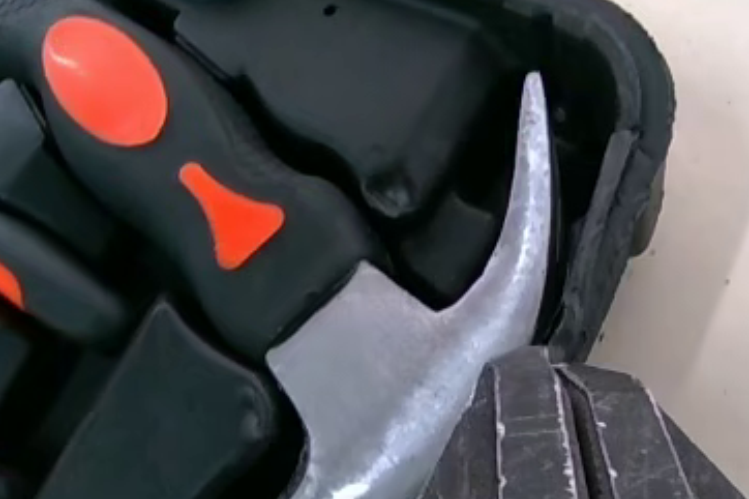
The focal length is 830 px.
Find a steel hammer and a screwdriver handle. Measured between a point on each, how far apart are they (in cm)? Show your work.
Steel hammer: pixel (377, 373), depth ~ 12.2 cm
Screwdriver handle: pixel (263, 239), depth ~ 13.3 cm
Difference in the image plane ~ 2.9 cm
Depth difference = 13.3 - 12.2 = 1.1 cm
Total distance = sqrt(difference in the image plane**2 + depth difference**2) = sqrt(2.9**2 + 1.1**2) = 3.1 cm
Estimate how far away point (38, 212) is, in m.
0.146
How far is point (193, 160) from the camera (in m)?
0.139
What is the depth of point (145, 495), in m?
0.127
